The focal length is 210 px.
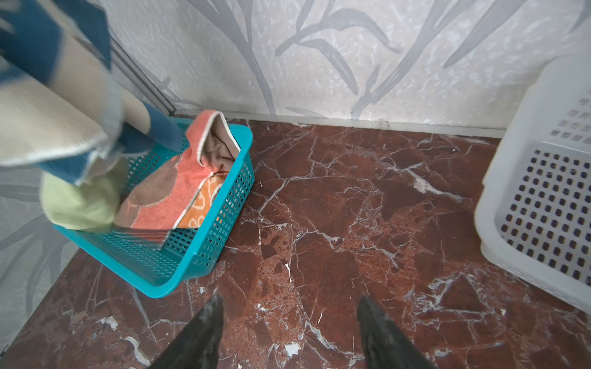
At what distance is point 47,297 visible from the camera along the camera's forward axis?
0.450 metres

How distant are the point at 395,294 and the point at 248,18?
465 mm

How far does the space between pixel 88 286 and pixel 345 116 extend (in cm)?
63.8

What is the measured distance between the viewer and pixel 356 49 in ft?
1.111

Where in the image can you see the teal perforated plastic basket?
(205,255)

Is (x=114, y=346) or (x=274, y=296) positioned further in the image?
(x=114, y=346)

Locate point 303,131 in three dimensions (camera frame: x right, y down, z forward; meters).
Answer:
(0.032, -0.109, 0.453)

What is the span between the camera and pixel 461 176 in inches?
12.44

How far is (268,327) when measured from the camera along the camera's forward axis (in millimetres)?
298

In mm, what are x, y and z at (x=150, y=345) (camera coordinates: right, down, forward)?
(-223, 242, 335)

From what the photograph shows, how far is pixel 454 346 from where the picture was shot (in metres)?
0.235

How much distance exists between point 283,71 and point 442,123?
317mm

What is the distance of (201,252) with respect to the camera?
0.303 meters

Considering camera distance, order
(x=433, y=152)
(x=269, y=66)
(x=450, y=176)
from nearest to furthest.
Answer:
(x=450, y=176) → (x=433, y=152) → (x=269, y=66)

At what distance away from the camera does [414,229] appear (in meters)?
0.302

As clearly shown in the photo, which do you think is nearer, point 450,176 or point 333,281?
point 333,281

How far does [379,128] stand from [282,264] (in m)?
0.298

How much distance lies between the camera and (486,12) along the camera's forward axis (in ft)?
0.821
